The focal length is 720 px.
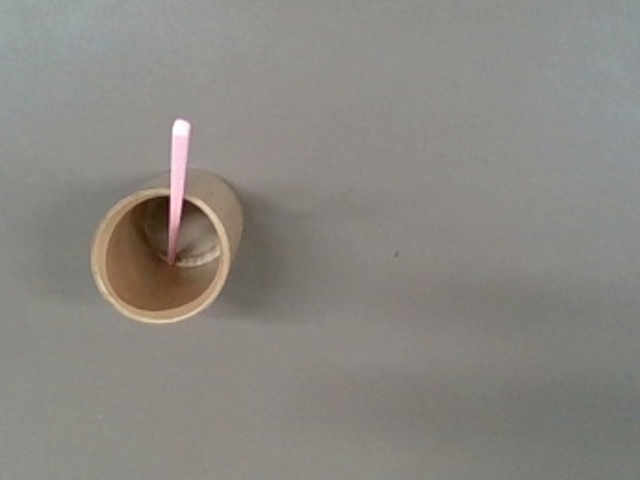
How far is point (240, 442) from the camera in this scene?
0.589 meters

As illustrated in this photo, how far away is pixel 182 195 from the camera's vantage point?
0.418 m

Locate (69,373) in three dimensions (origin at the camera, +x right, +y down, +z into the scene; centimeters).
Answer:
(-20.4, 10.9, 57.1)

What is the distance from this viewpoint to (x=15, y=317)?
21.99 inches

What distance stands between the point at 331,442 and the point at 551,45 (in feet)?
1.155

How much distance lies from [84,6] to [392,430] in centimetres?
40.5

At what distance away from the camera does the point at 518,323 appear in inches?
22.64

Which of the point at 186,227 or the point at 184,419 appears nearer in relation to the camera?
the point at 186,227

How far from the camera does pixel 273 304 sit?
0.564 meters

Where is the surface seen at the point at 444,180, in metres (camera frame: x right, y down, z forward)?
(0.093, -0.044, 0.548)

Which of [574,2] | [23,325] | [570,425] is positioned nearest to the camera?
[574,2]

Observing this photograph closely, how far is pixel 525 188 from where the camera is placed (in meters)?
0.551

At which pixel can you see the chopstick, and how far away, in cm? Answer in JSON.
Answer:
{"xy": [179, 188], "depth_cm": 41.6}

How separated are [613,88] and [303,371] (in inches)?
12.50

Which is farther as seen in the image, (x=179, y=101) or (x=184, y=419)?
(x=184, y=419)

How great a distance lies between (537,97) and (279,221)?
0.211 m

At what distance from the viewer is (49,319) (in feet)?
1.837

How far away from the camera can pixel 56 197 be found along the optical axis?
0.539 m
